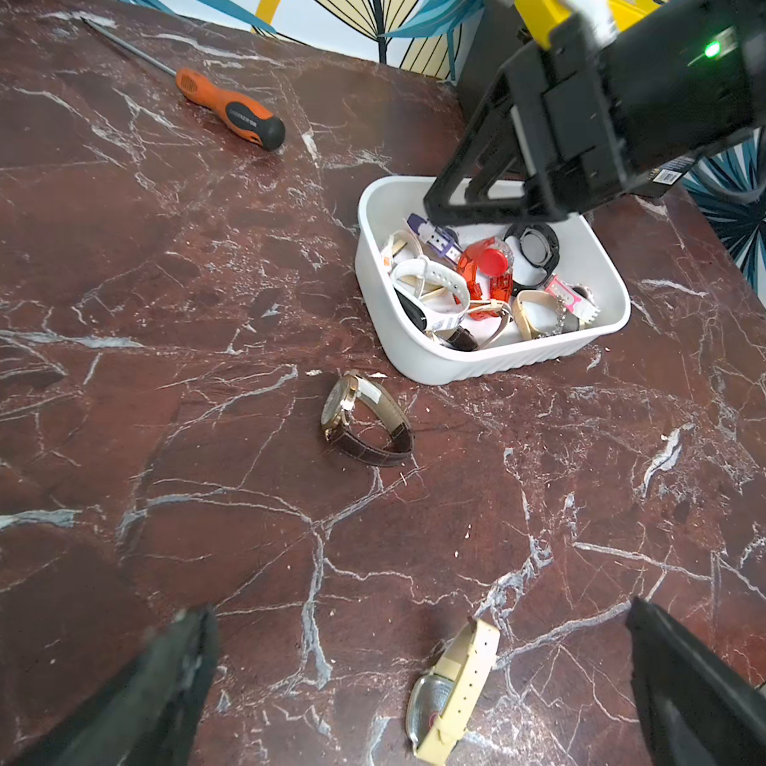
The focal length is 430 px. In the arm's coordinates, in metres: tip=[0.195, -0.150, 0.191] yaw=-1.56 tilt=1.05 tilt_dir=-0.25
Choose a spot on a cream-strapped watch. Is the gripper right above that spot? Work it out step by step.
Cream-strapped watch: at (445, 692)
Spot straight below the gripper: (291, 637)
Offset right in the image ≈ 0.089 m
Offset up in the image ≈ -0.027 m
Image right, in the arm's axes = (cos(yaw), sin(yaw)) = (cos(-1.56), sin(-1.56)) = (0.011, -1.000)
Image up, in the arm's axes = (-sin(yaw), cos(yaw)) = (1.000, 0.011)
Move = offset right × image right + offset up × image up = 0.089 × (0.011, -1.000) + (-0.027) × (1.000, 0.011) = (-0.026, -0.089) m
Goal = tip + move = (0.195, -0.150) + (-0.026, -0.089) = (0.169, -0.239) m
Distance to move = √((-0.026)² + (-0.089)²) = 0.093 m
Lined up (within 0.02 m)? 0.093 ≥ 0.02, so no
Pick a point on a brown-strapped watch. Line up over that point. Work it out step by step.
Brown-strapped watch: at (356, 389)
Spot straight below the gripper: (291, 637)
Offset right in the image ≈ 0.017 m
Offset up in the image ≈ 0.134 m
Image right, in the arm's axes = (cos(yaw), sin(yaw)) = (cos(-1.56), sin(-1.56)) = (0.011, -1.000)
Image up, in the arm's axes = (-sin(yaw), cos(yaw)) = (1.000, 0.011)
Move = offset right × image right + offset up × image up = 0.017 × (0.011, -1.000) + 0.134 × (1.000, 0.011) = (0.134, -0.016) m
Goal = tip + move = (0.195, -0.150) + (0.134, -0.016) = (0.329, -0.166) m
Distance to move = √(0.134² + (-0.016)²) = 0.135 m
Already lined up (within 0.02 m)? 0.135 ≥ 0.02, so no
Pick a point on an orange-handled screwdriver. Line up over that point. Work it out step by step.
Orange-handled screwdriver: at (254, 123)
Spot straight below the gripper: (291, 637)
Offset right in the image ≈ -0.089 m
Offset up in the image ≈ 0.368 m
Image right, in the arm's axes = (cos(yaw), sin(yaw)) = (cos(-1.56), sin(-1.56)) = (0.011, -1.000)
Image up, in the arm's axes = (-sin(yaw), cos(yaw)) = (1.000, 0.011)
Move = offset right × image right + offset up × image up = -0.089 × (0.011, -1.000) + 0.368 × (1.000, 0.011) = (0.367, 0.093) m
Goal = tip + move = (0.195, -0.150) + (0.367, 0.093) = (0.562, -0.057) m
Distance to move = √(0.367² + 0.093²) = 0.379 m
Already lined up (within 0.02 m)? 0.379 ≥ 0.02, so no
